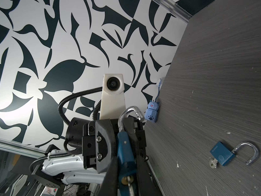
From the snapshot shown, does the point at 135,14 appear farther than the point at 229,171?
Yes

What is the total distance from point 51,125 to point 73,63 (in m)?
0.358

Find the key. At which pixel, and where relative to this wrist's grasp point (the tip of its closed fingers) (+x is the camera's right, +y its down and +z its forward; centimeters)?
(131,186), offset (0.4, 0.4, -2.0)

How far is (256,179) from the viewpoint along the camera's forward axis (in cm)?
20.5

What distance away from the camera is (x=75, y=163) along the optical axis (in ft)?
0.997

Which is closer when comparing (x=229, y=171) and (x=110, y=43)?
(x=229, y=171)

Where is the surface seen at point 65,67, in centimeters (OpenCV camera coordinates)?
(-35.5, -15.5, 59.2)

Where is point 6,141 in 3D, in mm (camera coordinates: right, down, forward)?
(-702, 228, 591)

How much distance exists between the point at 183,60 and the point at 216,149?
0.399 metres

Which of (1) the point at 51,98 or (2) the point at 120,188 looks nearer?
(2) the point at 120,188

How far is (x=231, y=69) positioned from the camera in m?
0.317

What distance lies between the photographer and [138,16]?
63.1cm

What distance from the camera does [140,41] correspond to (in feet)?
2.157

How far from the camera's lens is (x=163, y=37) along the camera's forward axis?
0.680 metres

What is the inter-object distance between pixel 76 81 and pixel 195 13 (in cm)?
75.9

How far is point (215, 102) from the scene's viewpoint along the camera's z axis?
0.324 metres

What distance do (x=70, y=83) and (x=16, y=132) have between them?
398mm

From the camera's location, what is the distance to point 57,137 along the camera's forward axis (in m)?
0.645
